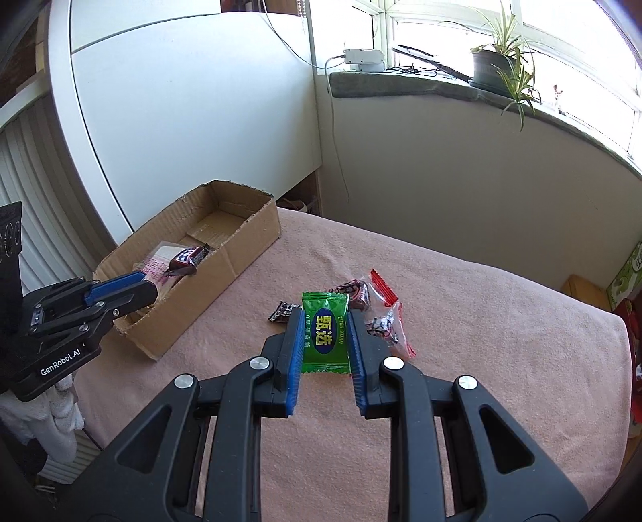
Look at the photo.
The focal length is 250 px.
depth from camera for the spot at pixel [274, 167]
0.62 m
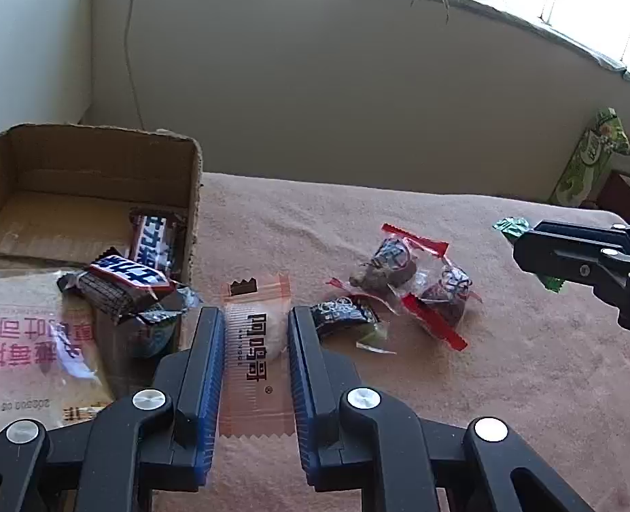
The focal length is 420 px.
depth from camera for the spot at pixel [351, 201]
0.38 m
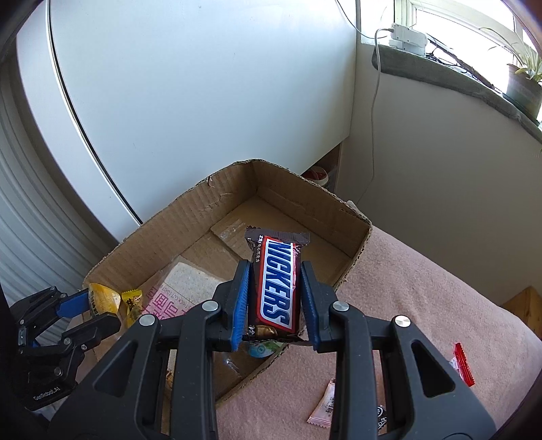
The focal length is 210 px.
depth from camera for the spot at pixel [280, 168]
0.22 m
